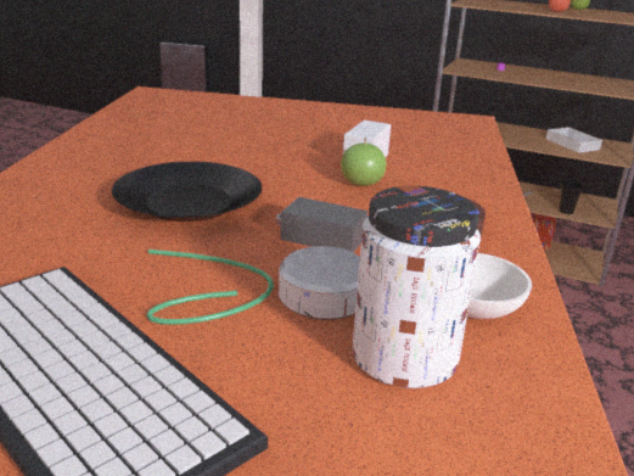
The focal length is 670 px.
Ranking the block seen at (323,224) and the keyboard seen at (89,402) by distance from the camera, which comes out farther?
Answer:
the block
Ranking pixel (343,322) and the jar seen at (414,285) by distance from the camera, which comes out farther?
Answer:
pixel (343,322)
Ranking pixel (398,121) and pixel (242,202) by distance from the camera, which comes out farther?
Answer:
pixel (398,121)
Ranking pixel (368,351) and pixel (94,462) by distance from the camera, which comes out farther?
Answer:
pixel (368,351)
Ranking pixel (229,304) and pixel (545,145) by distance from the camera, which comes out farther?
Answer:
pixel (545,145)
